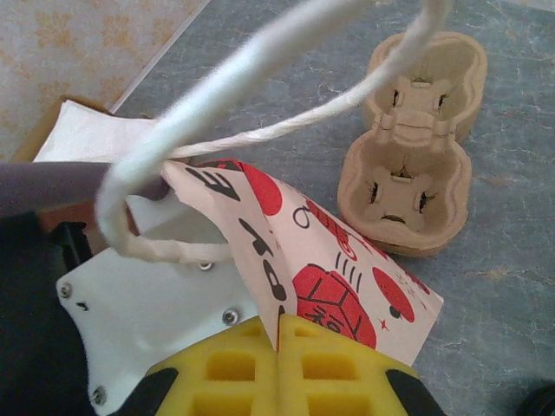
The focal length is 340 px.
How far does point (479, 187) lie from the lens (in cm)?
36.0

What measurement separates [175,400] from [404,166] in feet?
1.011

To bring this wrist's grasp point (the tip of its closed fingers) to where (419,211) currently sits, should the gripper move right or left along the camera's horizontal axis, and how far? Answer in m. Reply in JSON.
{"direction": "right", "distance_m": 0.129}

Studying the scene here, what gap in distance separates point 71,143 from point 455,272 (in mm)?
497

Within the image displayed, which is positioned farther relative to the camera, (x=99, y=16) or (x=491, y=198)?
(x=99, y=16)

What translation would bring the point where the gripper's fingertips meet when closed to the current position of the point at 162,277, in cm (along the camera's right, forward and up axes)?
(-4.1, 2.2, 1.0)

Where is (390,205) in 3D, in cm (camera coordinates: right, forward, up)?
(10.5, 32.3, -0.1)

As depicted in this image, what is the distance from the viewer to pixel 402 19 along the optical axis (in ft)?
1.530

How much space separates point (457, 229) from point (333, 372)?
0.237m

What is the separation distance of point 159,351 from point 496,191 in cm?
36.6

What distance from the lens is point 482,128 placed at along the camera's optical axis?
0.384m

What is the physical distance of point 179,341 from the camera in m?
0.113

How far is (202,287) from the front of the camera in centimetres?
11.2

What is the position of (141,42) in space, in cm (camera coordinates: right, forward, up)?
(-24.3, 58.7, 28.4)

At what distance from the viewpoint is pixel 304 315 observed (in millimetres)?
105

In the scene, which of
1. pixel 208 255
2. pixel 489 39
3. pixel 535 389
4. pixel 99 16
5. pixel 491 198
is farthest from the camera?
pixel 99 16

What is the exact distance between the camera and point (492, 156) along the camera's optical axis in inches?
14.52

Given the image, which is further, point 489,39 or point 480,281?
point 489,39

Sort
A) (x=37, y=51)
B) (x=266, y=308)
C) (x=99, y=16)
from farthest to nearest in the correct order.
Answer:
1. (x=99, y=16)
2. (x=37, y=51)
3. (x=266, y=308)

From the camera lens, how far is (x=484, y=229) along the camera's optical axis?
0.343 metres

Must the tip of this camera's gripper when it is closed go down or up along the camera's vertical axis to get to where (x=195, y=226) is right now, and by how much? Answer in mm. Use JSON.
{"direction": "up", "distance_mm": 28}

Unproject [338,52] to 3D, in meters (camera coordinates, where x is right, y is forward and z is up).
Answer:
(0.080, 0.468, 0.212)

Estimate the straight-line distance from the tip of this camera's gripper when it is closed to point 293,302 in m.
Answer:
0.009

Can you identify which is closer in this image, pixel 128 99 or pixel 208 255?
pixel 208 255

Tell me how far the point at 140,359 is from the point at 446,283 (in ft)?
0.995

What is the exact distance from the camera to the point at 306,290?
0.110 m

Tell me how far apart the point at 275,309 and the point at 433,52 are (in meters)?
0.348
